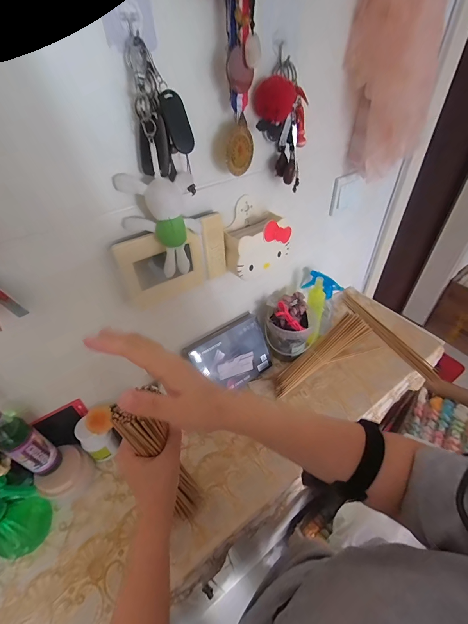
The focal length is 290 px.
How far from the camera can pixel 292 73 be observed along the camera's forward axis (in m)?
0.42

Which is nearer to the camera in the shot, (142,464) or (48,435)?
(142,464)

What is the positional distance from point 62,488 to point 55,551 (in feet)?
0.32

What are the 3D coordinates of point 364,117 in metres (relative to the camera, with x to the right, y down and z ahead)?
(0.250, -0.373, 0.551)

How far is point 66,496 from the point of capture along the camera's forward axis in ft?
1.87

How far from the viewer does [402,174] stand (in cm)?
77.7

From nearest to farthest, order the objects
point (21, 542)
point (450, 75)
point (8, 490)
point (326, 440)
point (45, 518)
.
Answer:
point (326, 440)
point (8, 490)
point (21, 542)
point (45, 518)
point (450, 75)

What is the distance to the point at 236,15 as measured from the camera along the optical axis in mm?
332

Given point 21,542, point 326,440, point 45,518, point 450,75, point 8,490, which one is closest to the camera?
point 326,440

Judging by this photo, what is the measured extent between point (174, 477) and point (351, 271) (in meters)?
0.86

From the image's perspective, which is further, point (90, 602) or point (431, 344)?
point (431, 344)

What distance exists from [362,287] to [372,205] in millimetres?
309

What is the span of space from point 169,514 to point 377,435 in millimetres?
254

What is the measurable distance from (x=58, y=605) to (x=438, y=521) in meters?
0.58

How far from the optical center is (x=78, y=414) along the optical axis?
1.852 ft

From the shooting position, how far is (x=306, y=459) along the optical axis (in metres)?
0.32

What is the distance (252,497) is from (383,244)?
88.0 cm

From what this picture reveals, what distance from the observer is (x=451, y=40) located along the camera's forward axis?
673 millimetres

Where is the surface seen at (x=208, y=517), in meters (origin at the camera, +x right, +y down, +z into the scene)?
(-0.047, 0.380, 0.530)

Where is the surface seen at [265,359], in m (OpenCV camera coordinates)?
(0.079, 0.119, 0.726)

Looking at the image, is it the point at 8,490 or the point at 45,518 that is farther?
the point at 45,518

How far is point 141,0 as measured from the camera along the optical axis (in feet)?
0.99

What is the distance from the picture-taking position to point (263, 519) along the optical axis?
587mm
